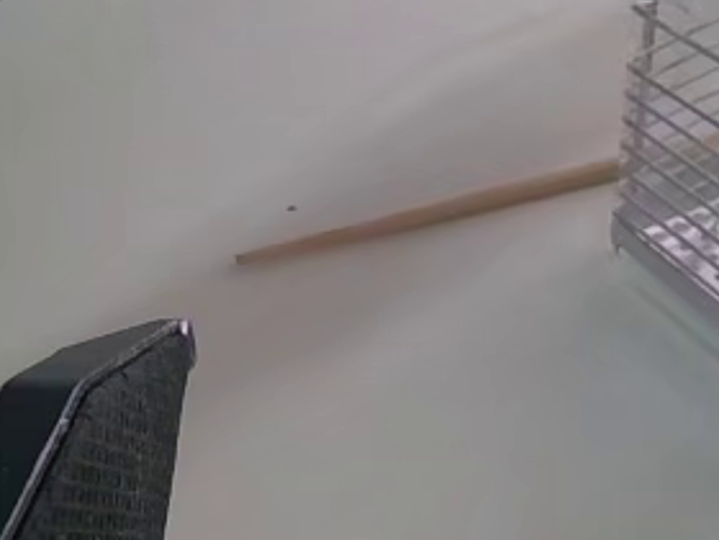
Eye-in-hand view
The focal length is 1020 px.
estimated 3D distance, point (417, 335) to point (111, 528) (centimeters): 28.2
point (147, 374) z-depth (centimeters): 8.7
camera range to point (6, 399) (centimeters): 7.5
